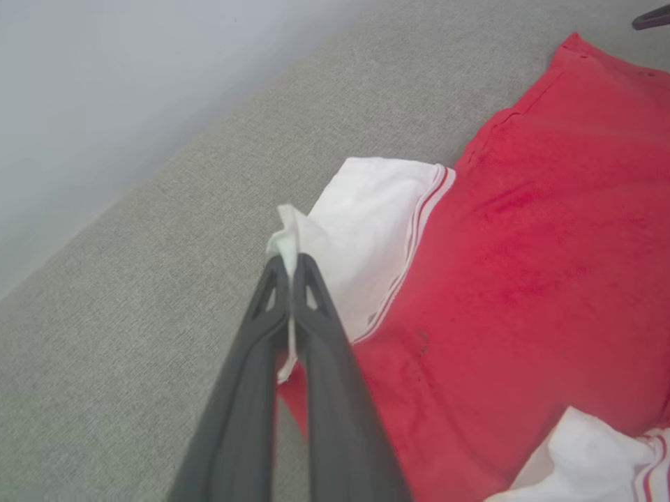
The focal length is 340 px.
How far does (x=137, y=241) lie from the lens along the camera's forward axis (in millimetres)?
277

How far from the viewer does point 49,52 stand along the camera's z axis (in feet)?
1.00

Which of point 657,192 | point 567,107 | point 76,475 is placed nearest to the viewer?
point 76,475

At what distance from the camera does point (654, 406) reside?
214mm

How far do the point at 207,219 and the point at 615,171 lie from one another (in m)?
0.33

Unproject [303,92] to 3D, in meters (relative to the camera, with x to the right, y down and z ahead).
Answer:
(-0.032, -0.164, 0.345)

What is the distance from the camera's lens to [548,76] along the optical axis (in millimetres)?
324

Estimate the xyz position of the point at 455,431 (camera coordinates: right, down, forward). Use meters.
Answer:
(0.071, 0.106, 0.208)

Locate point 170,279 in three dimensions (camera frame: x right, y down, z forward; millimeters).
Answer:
(-127, 22, 256)

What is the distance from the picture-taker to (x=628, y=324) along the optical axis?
235 mm

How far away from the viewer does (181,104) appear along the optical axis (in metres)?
0.46

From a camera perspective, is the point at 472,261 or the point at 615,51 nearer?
the point at 472,261

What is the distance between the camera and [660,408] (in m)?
0.21

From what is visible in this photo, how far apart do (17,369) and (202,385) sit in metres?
0.15

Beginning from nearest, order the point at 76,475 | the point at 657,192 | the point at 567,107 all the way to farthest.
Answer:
the point at 76,475, the point at 657,192, the point at 567,107

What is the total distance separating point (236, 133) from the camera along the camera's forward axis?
0.33 meters

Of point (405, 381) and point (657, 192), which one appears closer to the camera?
point (405, 381)

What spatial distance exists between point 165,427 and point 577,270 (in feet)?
0.97

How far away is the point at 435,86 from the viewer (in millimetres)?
327

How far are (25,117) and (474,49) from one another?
0.47 meters

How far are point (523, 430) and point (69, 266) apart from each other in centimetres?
36.0

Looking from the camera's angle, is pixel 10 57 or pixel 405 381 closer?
pixel 405 381

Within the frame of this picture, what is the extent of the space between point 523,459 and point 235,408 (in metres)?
0.21
